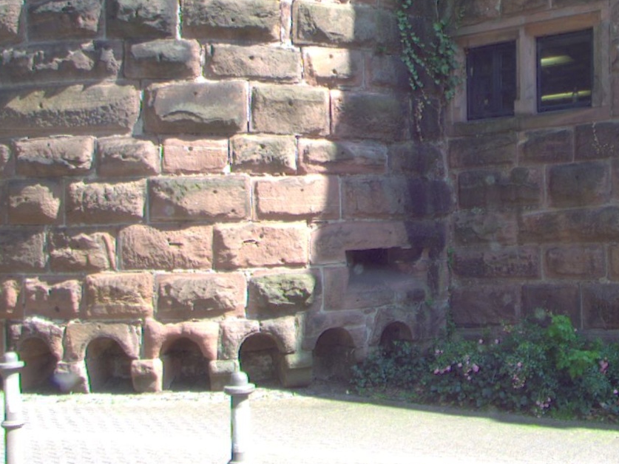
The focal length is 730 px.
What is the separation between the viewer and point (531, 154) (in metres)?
7.32

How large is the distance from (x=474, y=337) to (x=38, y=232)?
445cm

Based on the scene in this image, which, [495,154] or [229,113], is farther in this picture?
[495,154]

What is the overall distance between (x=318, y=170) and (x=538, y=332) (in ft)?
8.61

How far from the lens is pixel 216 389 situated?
23.4 ft

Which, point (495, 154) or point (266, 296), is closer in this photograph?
point (266, 296)

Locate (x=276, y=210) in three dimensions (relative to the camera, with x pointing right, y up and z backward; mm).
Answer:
(-298, 191, -7112)

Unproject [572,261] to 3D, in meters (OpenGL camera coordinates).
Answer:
(2.66, -0.28, -7.04)

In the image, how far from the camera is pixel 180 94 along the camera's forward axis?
707cm

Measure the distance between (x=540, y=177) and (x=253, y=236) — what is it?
2953mm

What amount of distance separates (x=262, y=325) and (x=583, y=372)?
120 inches

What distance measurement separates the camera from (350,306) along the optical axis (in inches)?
288

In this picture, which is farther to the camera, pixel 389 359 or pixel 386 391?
pixel 389 359

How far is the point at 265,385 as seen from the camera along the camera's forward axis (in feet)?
24.2

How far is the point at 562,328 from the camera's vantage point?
19.8 feet

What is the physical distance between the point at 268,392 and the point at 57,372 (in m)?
2.26

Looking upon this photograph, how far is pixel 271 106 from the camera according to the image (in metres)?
7.10

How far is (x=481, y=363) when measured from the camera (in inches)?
255

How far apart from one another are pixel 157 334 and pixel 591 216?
4319 mm

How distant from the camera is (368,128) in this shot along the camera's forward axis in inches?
291

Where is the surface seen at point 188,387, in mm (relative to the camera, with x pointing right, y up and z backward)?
(-1152, -1466, -7317)
